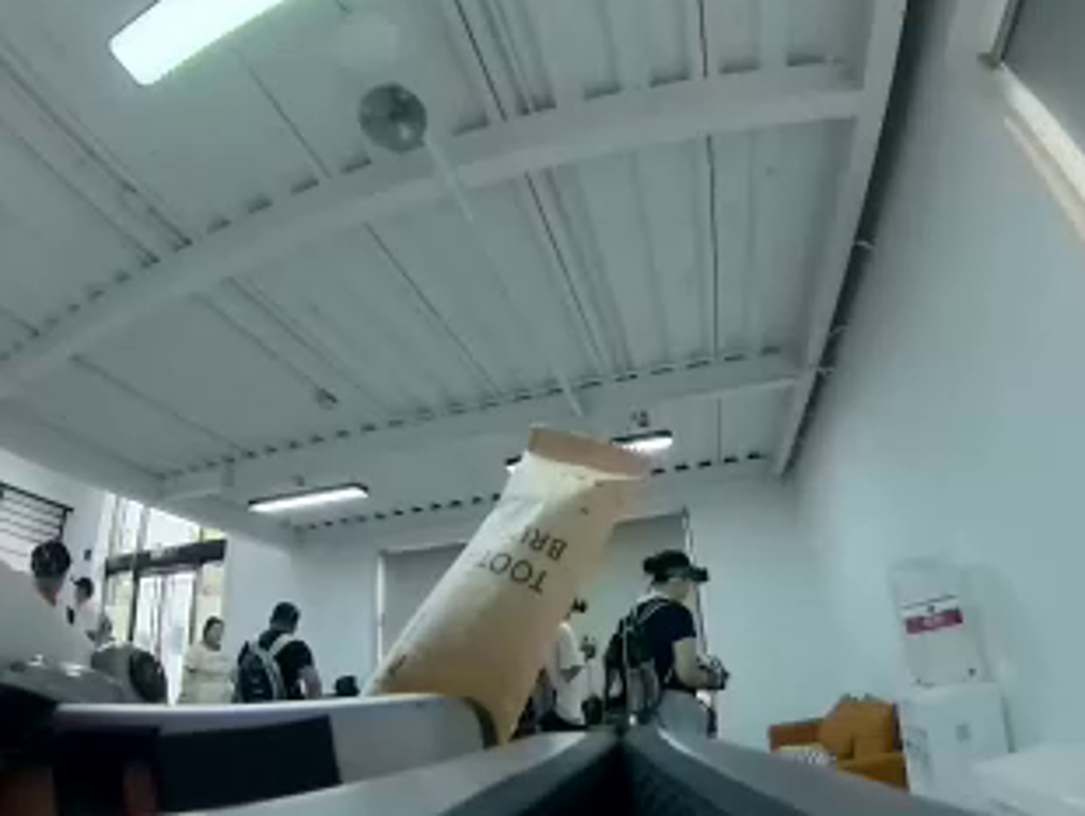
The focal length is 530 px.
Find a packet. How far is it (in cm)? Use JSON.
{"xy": [498, 576], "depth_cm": 15.0}
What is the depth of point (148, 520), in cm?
493.3
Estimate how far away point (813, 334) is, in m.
2.886
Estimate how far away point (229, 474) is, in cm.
385.3
